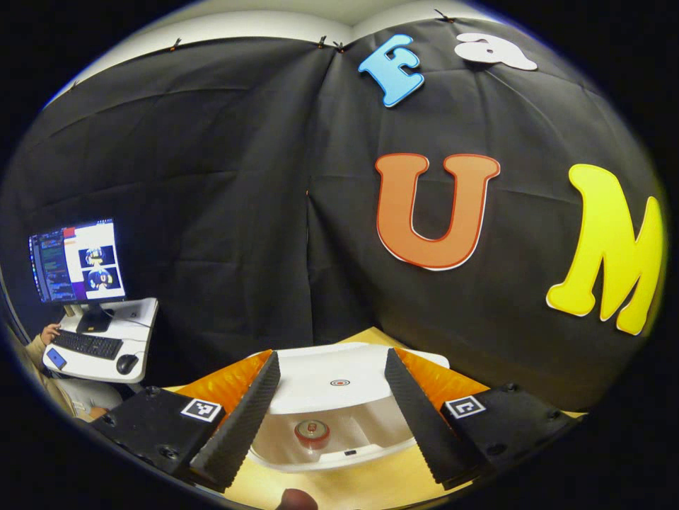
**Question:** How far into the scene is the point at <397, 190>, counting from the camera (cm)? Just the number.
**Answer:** 50.8

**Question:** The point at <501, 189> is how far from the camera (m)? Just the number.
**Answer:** 0.328

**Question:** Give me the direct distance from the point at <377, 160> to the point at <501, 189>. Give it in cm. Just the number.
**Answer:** 32.3

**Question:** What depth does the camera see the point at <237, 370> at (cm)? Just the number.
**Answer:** 10.4

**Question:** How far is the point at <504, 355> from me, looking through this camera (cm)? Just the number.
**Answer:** 33.9

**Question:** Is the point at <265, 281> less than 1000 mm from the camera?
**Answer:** Yes

